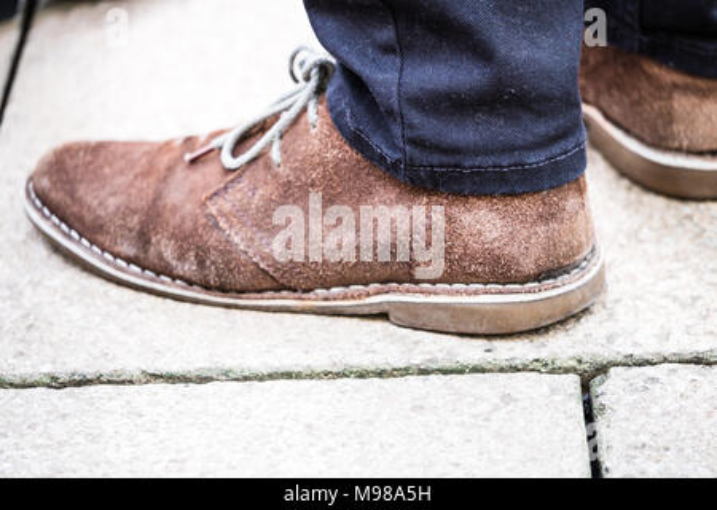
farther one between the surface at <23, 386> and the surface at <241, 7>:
surface at <241, 7>
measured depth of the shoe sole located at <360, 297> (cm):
72.2
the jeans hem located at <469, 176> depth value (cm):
67.2
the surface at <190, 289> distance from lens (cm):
74.4
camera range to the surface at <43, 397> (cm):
69.1
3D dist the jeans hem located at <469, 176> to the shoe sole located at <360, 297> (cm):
9.6
